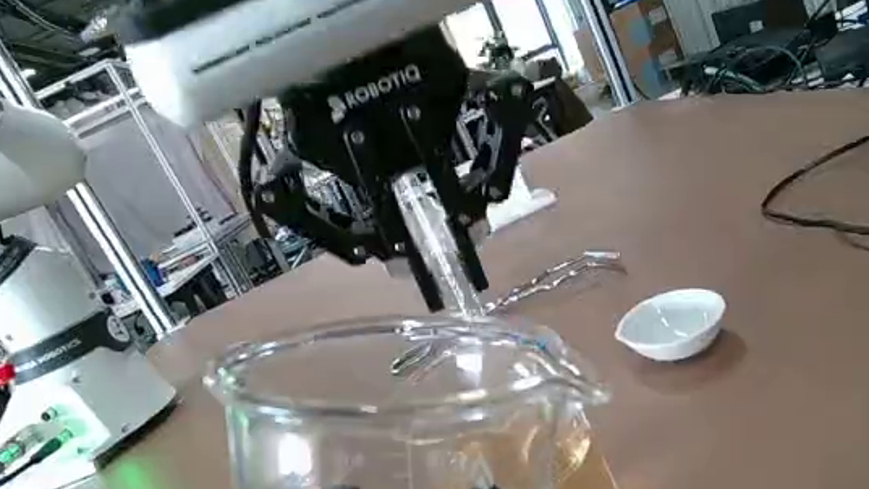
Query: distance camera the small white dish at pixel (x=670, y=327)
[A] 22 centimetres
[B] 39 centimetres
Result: [B] 39 centimetres
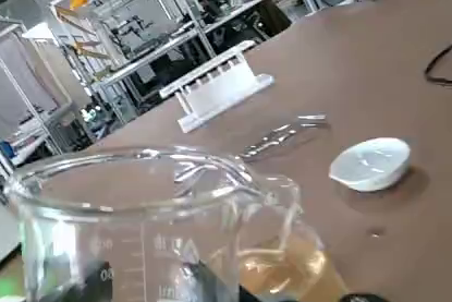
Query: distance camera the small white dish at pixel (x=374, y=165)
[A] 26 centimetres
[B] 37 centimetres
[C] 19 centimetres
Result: [B] 37 centimetres
